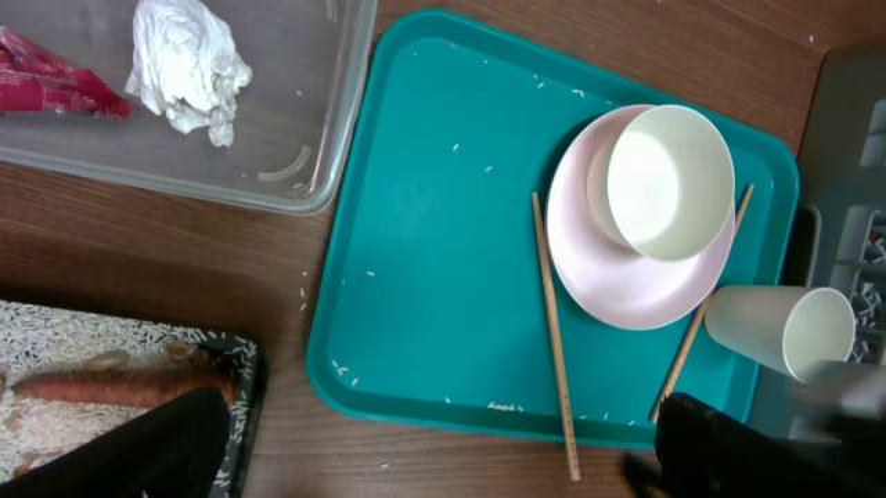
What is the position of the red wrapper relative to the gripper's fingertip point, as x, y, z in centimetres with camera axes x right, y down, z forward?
(-22.1, -12.6, 15.2)
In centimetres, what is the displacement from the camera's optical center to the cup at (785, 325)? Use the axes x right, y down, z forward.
(25.7, 5.7, 33.6)
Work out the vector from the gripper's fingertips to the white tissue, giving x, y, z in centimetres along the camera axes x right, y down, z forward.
(-14.6, -13.4, 16.1)
